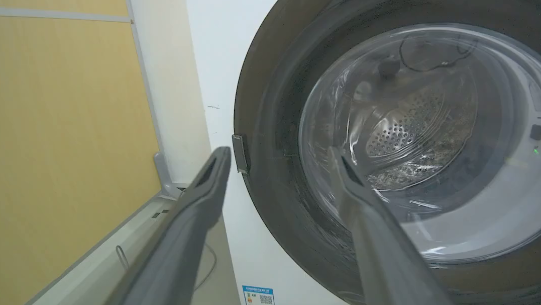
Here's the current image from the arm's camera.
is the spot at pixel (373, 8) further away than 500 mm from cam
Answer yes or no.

no

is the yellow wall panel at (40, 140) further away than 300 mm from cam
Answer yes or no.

yes

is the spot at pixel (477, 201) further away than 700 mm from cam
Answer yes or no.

no

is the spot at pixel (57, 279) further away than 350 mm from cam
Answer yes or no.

yes

